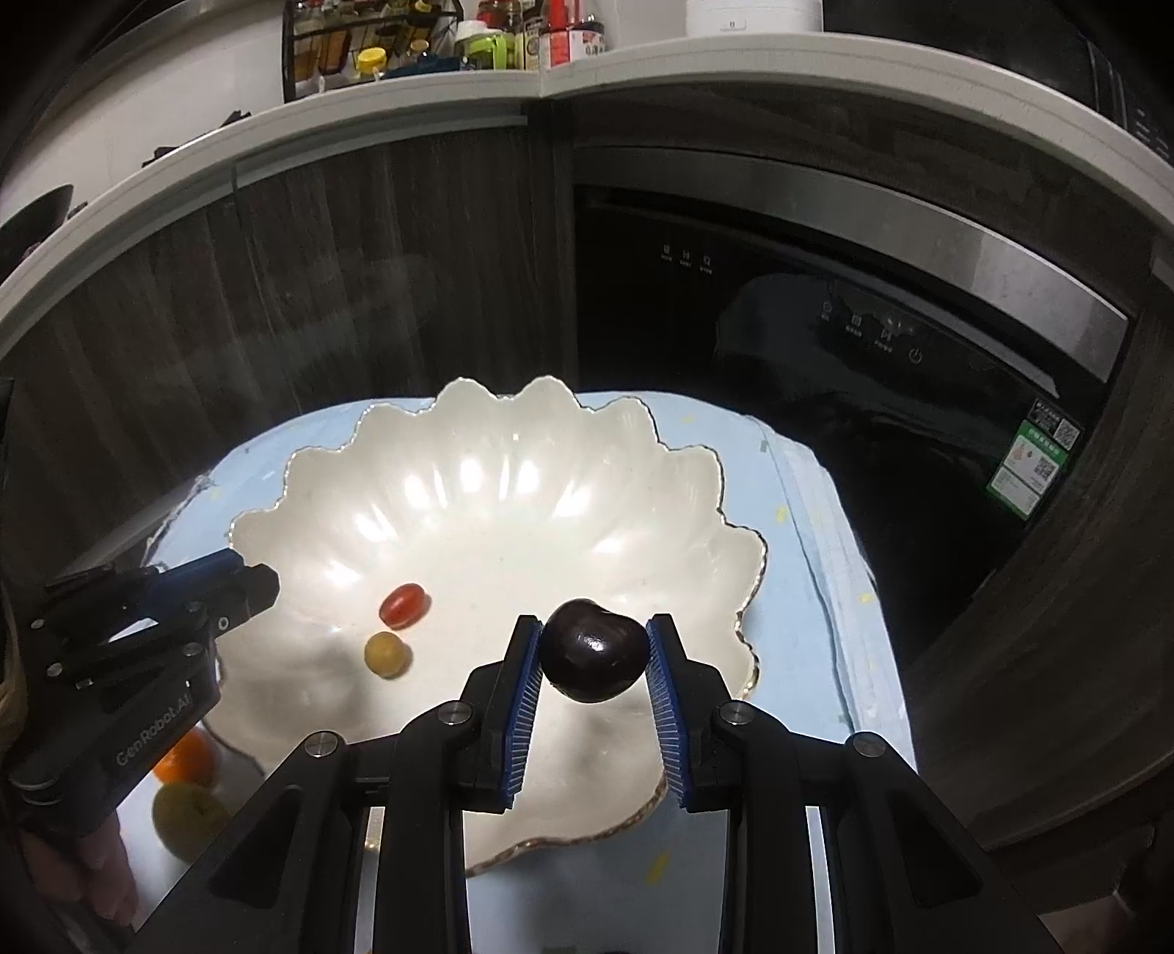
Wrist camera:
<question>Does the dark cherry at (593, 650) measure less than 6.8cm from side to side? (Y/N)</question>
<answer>Y</answer>
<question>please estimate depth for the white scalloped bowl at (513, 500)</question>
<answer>That's 29.1cm.</answer>
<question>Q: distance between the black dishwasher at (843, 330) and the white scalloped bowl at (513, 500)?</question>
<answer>They're about 28.7cm apart.</answer>
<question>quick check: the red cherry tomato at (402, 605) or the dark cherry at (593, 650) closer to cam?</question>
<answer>I'd say the dark cherry.</answer>
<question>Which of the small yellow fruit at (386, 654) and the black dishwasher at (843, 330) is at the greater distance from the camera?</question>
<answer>The black dishwasher.</answer>
